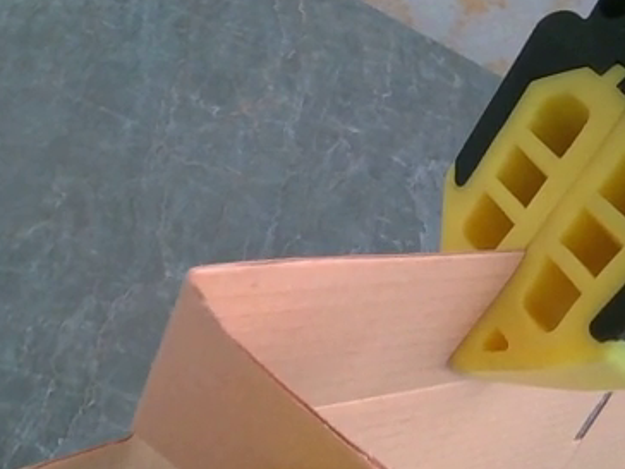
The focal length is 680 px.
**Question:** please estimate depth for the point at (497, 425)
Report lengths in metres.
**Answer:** 0.166 meters

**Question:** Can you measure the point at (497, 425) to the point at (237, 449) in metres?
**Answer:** 0.095 meters

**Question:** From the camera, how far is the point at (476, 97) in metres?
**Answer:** 0.580 meters

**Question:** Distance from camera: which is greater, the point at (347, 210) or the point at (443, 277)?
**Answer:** The point at (347, 210)

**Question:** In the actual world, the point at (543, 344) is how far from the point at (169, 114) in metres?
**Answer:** 0.385 meters

